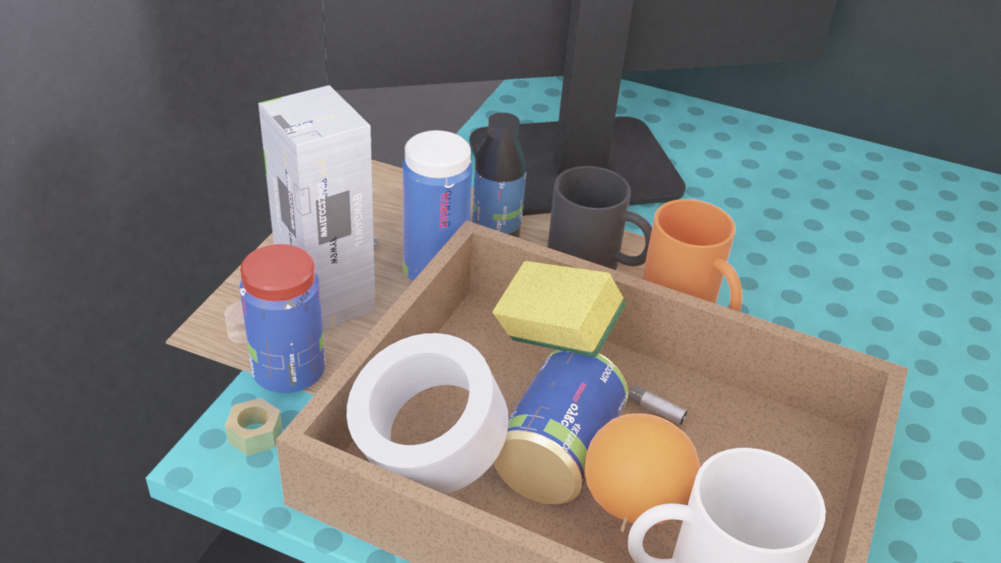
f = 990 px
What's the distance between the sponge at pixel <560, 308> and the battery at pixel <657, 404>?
13.3 centimetres
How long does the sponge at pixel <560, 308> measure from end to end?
9.5 centimetres
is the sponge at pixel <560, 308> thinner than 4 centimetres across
no
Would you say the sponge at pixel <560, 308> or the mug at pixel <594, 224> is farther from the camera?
the mug
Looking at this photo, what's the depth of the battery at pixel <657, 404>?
83.4 centimetres
